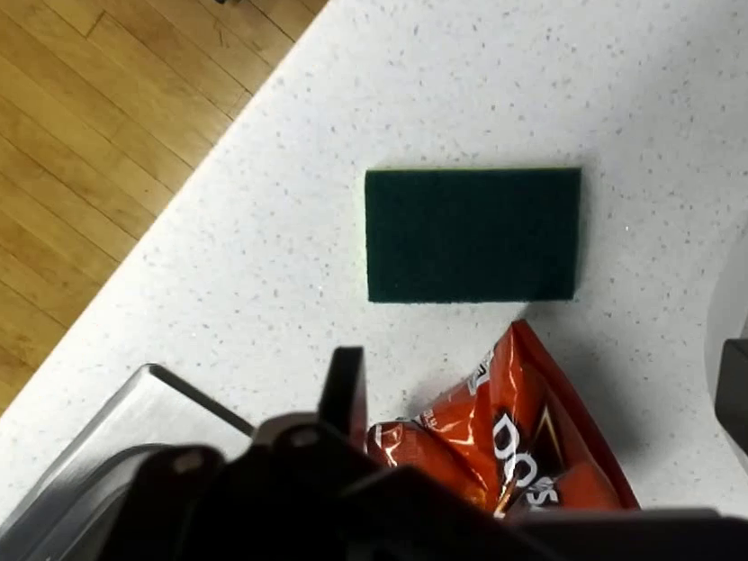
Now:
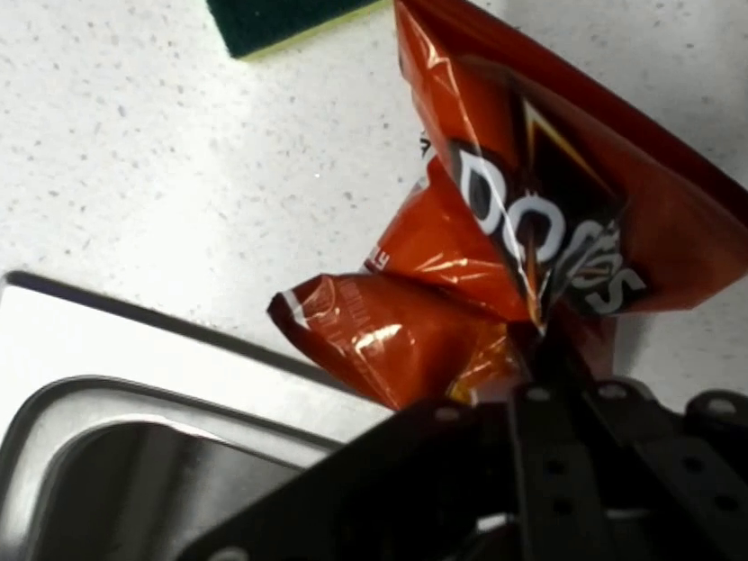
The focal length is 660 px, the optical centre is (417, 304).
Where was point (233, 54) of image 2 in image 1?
[370, 300]
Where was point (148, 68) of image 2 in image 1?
[305, 275]
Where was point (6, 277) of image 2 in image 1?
[149, 367]
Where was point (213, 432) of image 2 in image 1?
hidden
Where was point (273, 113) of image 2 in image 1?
[376, 328]
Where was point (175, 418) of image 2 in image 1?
hidden
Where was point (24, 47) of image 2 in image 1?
[227, 234]
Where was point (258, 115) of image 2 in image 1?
[366, 327]
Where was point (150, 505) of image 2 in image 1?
hidden
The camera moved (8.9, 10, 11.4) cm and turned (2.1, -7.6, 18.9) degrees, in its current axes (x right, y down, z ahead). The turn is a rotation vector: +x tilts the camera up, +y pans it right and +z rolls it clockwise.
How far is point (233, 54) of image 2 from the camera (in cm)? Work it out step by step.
Match in image 1: (370, 300)
Lens distortion: small
Without the rotation = (370, 300) rotated by (-2.1, 7.6, -18.9) degrees = (461, 325)
Parallax in y = 325 − 54 = 271 px
Pixels from centre = 325 − 304 = 21 px
Depth = (focal length × move down − pixels from centre × move ahead) ÷ parallax = (660 × 10 − 21 × 11.4) ÷ 271 = (6600 − 239.4) ÷ 271 = 6360.6 ÷ 271 = 23.5 cm
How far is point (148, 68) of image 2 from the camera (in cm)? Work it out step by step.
Match in image 1: (305, 275)
Lens distortion: small
Without the rotation = (305, 275) rotated by (-2.1, 7.6, -18.9) degrees = (393, 322)
Parallax in y = 322 − 68 = 254 px
Pixels from centre = 322 − 304 = 18 px
Depth = (focal length × move down − pixels from centre × move ahead) ÷ parallax = (660 × 10 − 18 × 11.4) ÷ 254 = (6600 − 205.2) ÷ 254 = 6394.8 ÷ 254 = 25.2 cm
